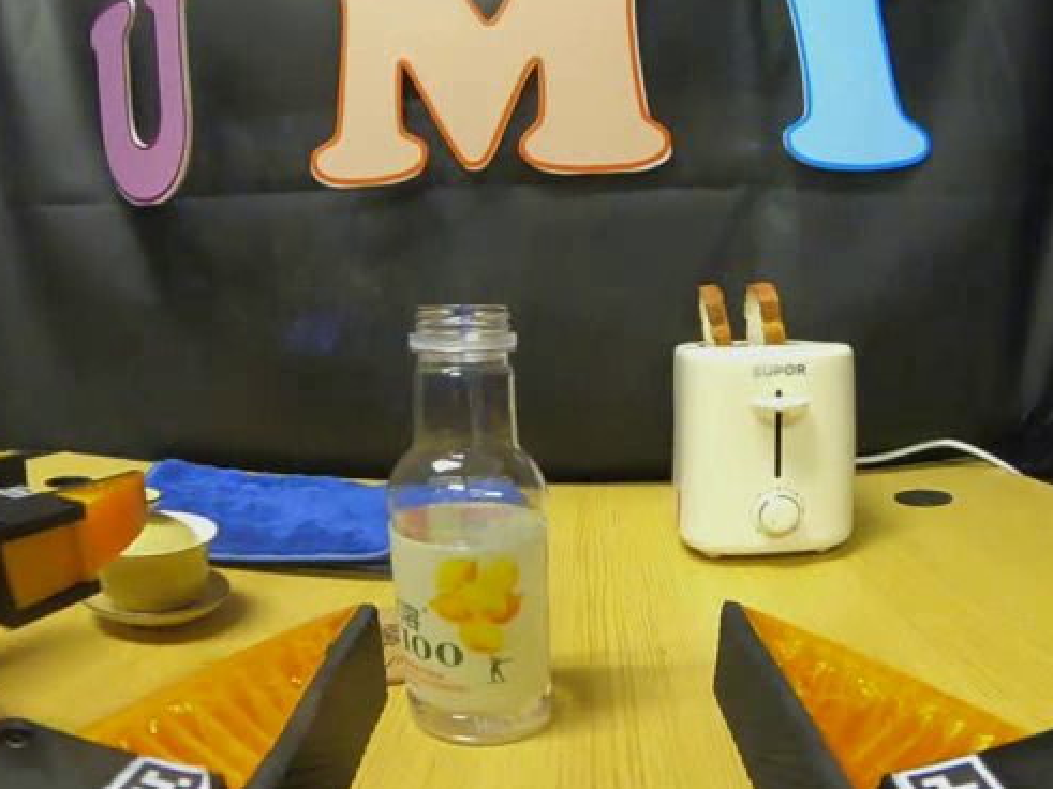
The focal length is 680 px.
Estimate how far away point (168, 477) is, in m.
0.536
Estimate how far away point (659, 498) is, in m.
0.641
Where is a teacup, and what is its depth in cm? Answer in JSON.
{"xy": [161, 567], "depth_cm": 29.5}
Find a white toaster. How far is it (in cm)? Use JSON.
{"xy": [764, 447], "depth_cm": 43.5}
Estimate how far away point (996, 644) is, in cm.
26.3
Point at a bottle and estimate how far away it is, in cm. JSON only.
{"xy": [470, 564], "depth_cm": 22.4}
